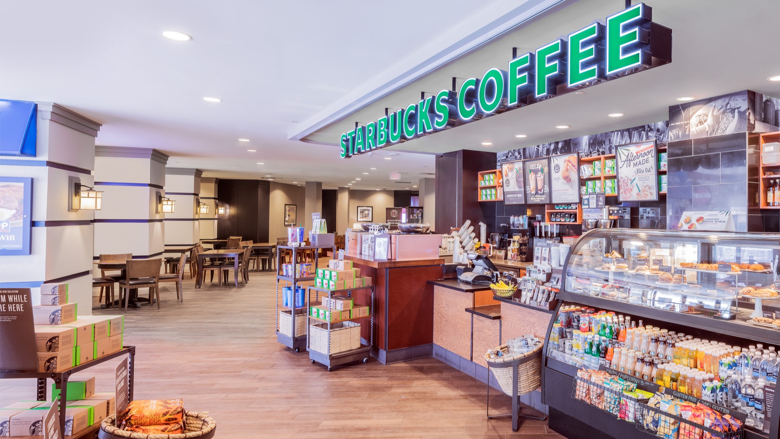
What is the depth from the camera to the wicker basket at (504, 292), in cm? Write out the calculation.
Opposite edges: (491, 290), (517, 290)
Actual size across the view ≈ 24.0 cm
Size in pixels = 517 − 491 = 26 px
Focal length ≈ 420 px
Distance from the camera = focal length × actual size ÷ size in pixels = 420 × 24.0 ÷ 26 = 387.7 cm
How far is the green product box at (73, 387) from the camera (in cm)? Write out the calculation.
Opposite edges: (51, 389), (94, 388)
Actual size across the view ≈ 25.9 cm
Size in pixels = √((94 − 51)² + (389 − 388)²) = 43 px
Distance from the camera = focal length × actual size ÷ size in pixels = 420 × 25.9 ÷ 43 = 253.0 cm
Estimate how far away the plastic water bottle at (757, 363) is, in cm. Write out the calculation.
Opposite edges: (759, 349), (753, 376)
Actual size across the view ≈ 14.3 cm
Size in pixels = √((759 − 753)² + (376 − 349)²) = 28 px
Distance from the camera = focal length × actual size ÷ size in pixels = 420 × 14.3 ÷ 28 = 214.5 cm
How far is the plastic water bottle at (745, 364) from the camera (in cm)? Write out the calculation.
Opposite edges: (745, 348), (743, 376)
Actual size across the view ≈ 14.8 cm
Size in pixels = √((745 − 743)² + (376 − 348)²) = 28 px
Distance from the camera = focal length × actual size ÷ size in pixels = 420 × 14.8 ÷ 28 = 222.0 cm
